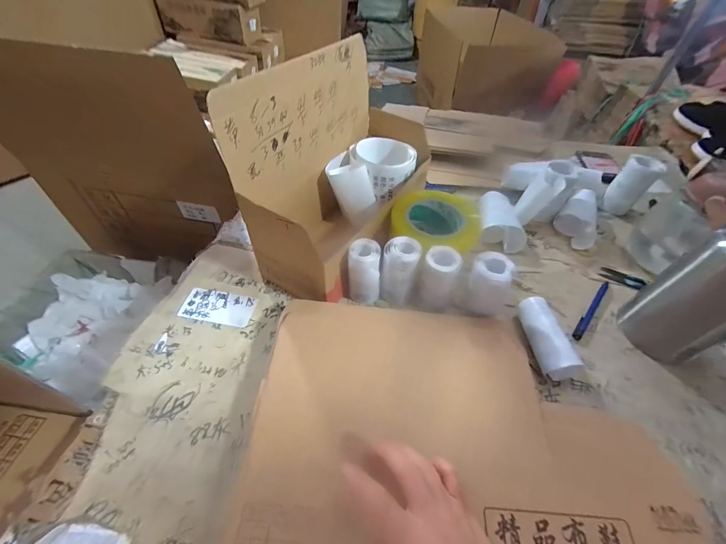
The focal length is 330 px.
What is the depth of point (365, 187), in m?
0.500
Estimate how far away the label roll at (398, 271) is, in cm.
43.3
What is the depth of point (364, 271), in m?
0.415
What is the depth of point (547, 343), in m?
0.394
